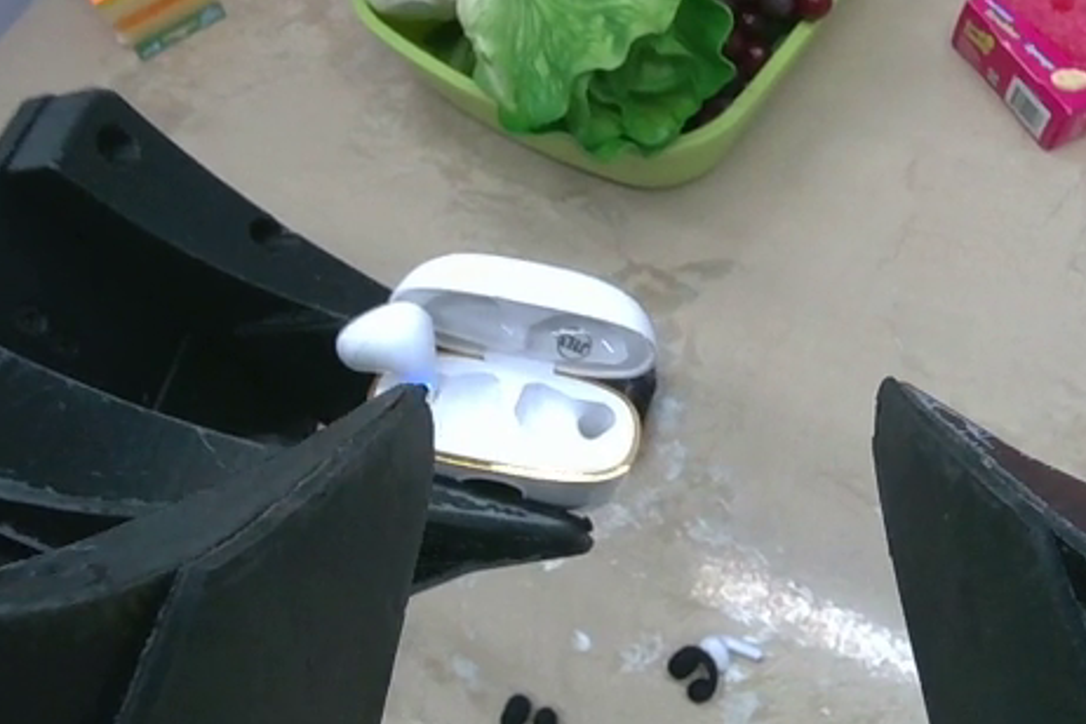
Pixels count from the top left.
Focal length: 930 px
lens-to-white stemmed earbud at <391, 342> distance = 172 mm
viewer distance to the charging case at <541, 346> = 187 mm
the white stemmed earbud at <391, 342> grasp width = 17 mm
